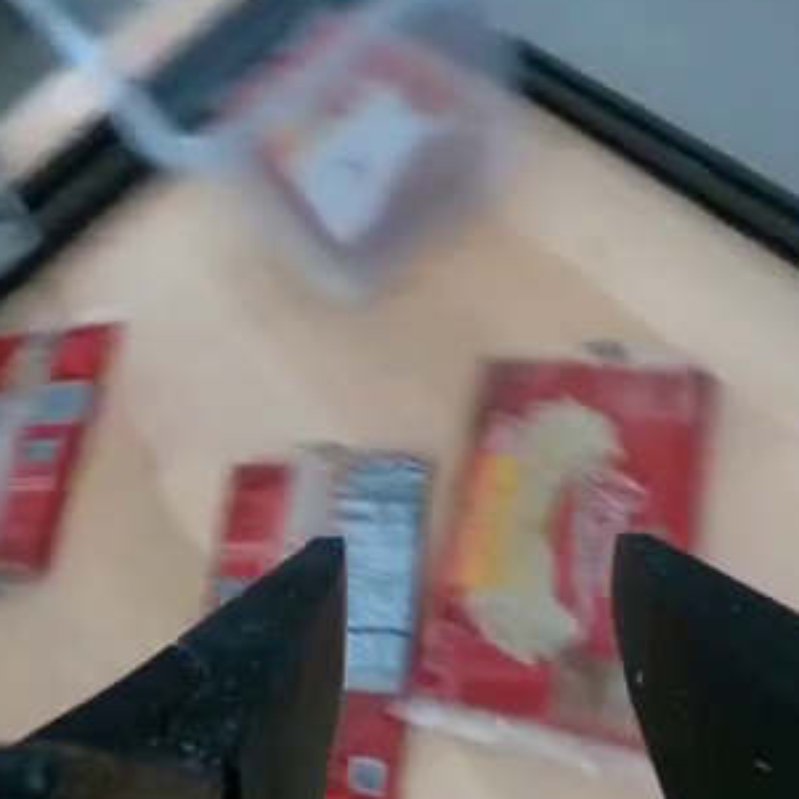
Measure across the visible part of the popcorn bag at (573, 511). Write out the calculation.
Actual size ≈ 15.9 cm
Endpoints: (521, 723), (611, 363)
Size in the image = √((611 − 521)² + (723 − 363)²) = 371 px
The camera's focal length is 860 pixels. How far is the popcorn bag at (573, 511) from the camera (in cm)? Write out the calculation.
Depth = focal length × actual size ÷ size in the image = 860 × 15.9 ÷ 371 = 36.9 cm
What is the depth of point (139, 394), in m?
0.497
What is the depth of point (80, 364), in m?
0.510
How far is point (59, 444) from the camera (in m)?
0.487
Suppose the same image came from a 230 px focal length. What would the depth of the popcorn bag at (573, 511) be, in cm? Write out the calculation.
Depth = focal length × actual size ÷ size in the image = 230 × 15.9 ÷ 371 = 9.9 cm
